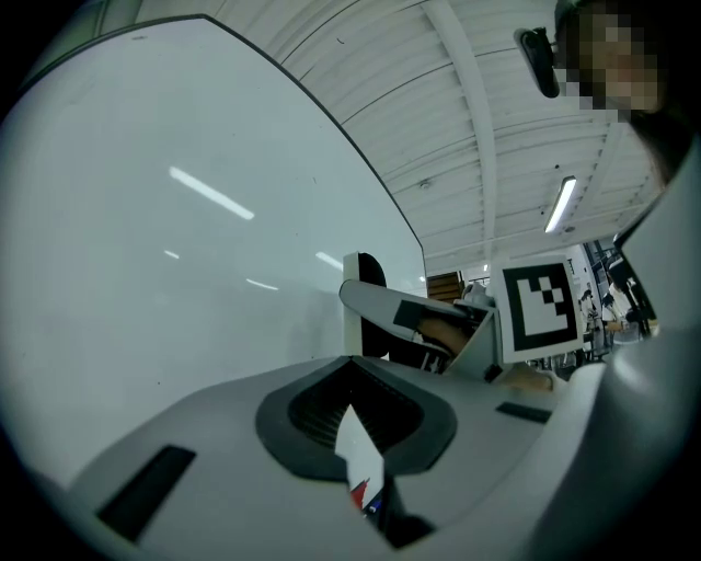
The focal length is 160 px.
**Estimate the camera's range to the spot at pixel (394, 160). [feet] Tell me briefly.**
5.2 ft.

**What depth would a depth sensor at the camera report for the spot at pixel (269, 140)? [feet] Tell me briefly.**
0.5 ft, roughly.

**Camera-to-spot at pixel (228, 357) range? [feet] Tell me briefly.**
It's 0.3 ft away.

